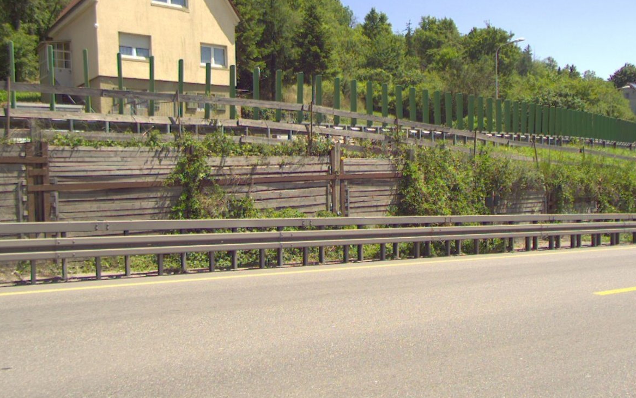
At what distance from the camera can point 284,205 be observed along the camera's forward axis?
11.7m

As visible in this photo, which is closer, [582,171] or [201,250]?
[201,250]

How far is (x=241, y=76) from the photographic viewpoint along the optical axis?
42985 mm

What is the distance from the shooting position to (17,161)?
8.77m

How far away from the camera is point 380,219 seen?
1189cm

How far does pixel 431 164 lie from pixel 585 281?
5.98m

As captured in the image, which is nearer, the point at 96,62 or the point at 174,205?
the point at 174,205

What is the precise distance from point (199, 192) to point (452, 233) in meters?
6.07

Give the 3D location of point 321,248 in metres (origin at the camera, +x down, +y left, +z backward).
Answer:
(1.04, -0.06, -11.86)

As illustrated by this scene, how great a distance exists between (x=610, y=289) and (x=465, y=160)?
300 inches

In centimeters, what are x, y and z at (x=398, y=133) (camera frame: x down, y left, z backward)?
(-164, -205, -1408)

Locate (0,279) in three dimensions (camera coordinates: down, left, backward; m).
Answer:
(1.18, 4.84, -7.87)

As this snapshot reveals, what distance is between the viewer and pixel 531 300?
7.53m

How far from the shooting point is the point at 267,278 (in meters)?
8.50

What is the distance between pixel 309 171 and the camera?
12.1 metres

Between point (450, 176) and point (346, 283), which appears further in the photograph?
point (450, 176)

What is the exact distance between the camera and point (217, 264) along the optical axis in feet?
32.7

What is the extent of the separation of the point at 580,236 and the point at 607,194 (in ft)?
9.50

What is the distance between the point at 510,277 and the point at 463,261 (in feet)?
7.01

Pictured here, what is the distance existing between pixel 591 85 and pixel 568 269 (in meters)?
72.2

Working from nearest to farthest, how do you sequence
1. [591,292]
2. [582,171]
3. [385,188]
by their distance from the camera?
[591,292]
[385,188]
[582,171]

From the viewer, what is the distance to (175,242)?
359 inches

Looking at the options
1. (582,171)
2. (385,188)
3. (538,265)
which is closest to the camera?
(538,265)
